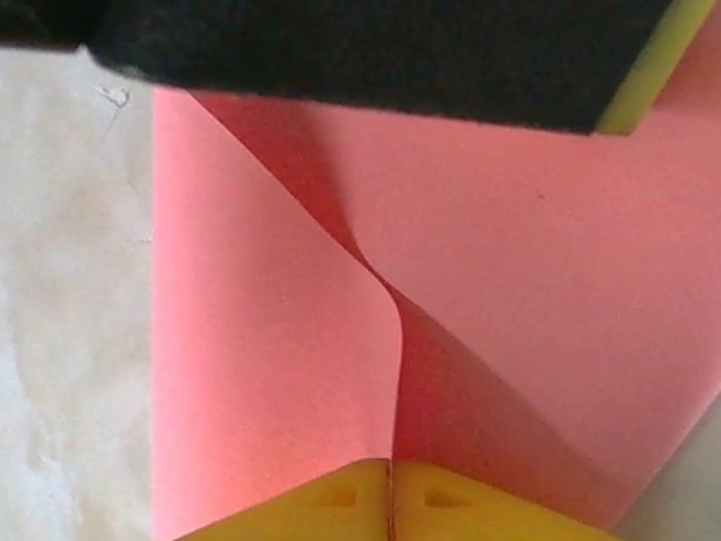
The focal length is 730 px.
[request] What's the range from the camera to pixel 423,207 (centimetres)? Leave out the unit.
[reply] 10
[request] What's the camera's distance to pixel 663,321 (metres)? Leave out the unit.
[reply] 0.09
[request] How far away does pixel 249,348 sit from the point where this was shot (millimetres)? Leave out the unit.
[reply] 113
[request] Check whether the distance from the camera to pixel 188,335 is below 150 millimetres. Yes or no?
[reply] Yes.
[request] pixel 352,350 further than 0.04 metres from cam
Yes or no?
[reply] Yes.
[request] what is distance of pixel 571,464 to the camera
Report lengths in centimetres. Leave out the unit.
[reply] 9
